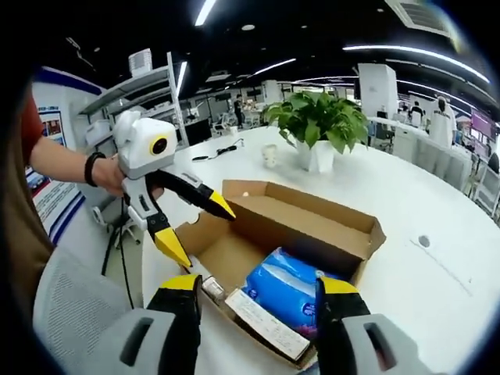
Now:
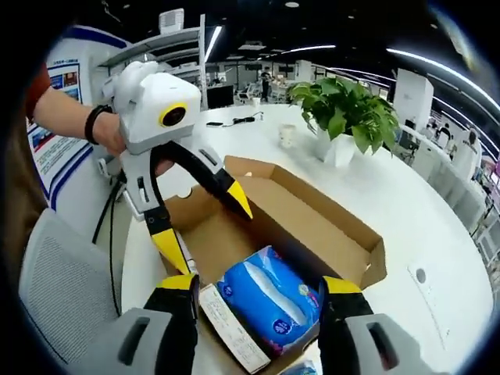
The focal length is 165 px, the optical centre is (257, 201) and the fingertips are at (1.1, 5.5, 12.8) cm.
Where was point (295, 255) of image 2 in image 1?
[304, 249]
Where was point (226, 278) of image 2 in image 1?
[248, 283]
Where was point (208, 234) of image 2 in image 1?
[222, 251]
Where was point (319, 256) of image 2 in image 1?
[326, 242]
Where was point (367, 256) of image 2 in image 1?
[367, 237]
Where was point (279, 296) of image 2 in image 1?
[300, 284]
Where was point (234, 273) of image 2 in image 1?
[255, 276]
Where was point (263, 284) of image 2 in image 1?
[283, 277]
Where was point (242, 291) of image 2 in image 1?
[266, 289]
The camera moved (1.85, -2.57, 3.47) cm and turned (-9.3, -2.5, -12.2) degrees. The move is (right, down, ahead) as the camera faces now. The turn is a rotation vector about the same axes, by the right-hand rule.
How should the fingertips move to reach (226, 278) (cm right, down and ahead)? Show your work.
In image 1: (248, 283)
Lens distortion: small
With the camera's turn undone = (248, 283) rotated by (9.3, 2.5, 12.2) degrees = (242, 249)
Shift in y = 249 - 278 = -29 px
Pixels from centre = 249 - 201 = 48 px
Depth = (focal length × move down - pixels from centre × move ahead) / shift = (165 × (-2.57) - 48 × 3.47) / (-29) = (-424.05 - 166.56) / (-29) = -590.61 / (-29) = 20.4 cm
Right of the camera ≈ -4.3 cm
Down from the camera ≈ 10.5 cm
From the fingertips = (right, down, depth) - fingertips = (-4.3, 10.5, 20.4) - (1.1, 5.5, 12.8) = (-5.4, 5.0, 7.6) cm
Between the fingers? no
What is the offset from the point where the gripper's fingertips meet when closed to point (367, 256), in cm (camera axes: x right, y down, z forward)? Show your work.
In image 1: (367, 237)
Lens distortion: noticeable, but triangulation still works here
With the camera's turn undone = (367, 237) rotated by (9.3, 2.5, 12.2) degrees = (366, 233)
Shift in y = 233 - 256 = -23 px
Pixels from centre = 233 - 201 = 32 px
Depth = (focal length × move down - pixels from centre × move ahead) / shift = (165 × (-2.57) - 32 × 3.47) / (-23) = (-424.05 - 111.04) / (-23) = -535.09 / (-23) = 23.3 cm
Right of the camera ≈ 19.4 cm
Down from the camera ≈ 9.8 cm
From the fingertips = (right, down, depth) - fingertips = (19.4, 9.8, 23.3) - (1.1, 5.5, 12.8) = (18.3, 4.3, 10.5) cm
Between the fingers? no
